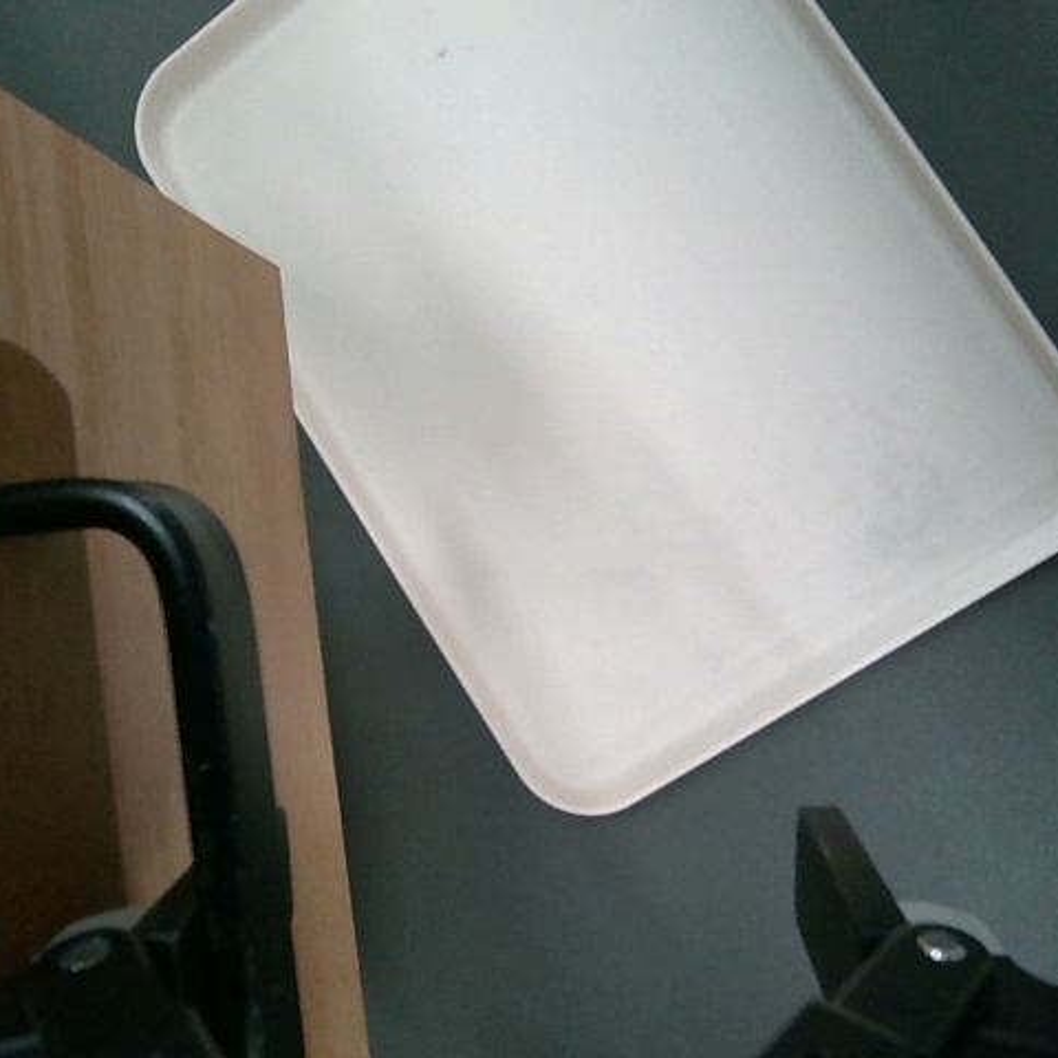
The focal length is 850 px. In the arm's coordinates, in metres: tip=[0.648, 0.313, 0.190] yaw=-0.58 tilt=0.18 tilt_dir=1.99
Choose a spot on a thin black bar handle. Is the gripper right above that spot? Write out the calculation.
Thin black bar handle: at (230, 664)
Where the gripper would land: (645, 642)
Offset right in the image ≈ -0.030 m
Offset up in the image ≈ 0.038 m (measured parallel to the ground, though from here the point appears below the landing spot)
Image right, in the arm's axes = (cos(yaw), sin(yaw)) = (cos(-0.58), sin(-0.58)) = (0.836, -0.548)
Image up, in the arm's axes = (-sin(yaw), cos(yaw)) = (0.548, 0.836)
Move = offset right × image right + offset up × image up = -0.030 × (0.836, -0.548) + 0.038 × (0.548, 0.836) = (-0.004, 0.048) m
Target = tip + move = (0.648, 0.313) + (-0.004, 0.048) = (0.644, 0.361) m
Length of the move = √((-0.004)² + 0.048²) = 0.048 m
Lined up (within 0.02 m)? 0.048 ≥ 0.02, so no
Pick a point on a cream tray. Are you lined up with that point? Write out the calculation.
Cream tray: at (624, 375)
Where the gripper would land: (645, 642)
Offset right in the image ≈ -0.007 m
Offset up in the image ≈ 0.110 m
Image right, in the arm's axes = (cos(yaw), sin(yaw)) = (cos(-0.58), sin(-0.58)) = (0.836, -0.548)
Image up, in the arm's axes = (-sin(yaw), cos(yaw)) = (0.548, 0.836)
Move = offset right × image right + offset up × image up = -0.007 × (0.836, -0.548) + 0.110 × (0.548, 0.836) = (0.054, 0.096) m
Target = tip + move = (0.648, 0.313) + (0.054, 0.096) = (0.702, 0.409) m
Length of the move = √(0.054² + 0.096²) = 0.110 m
Lined up (within 0.02 m)? 0.110 ≥ 0.02, so no
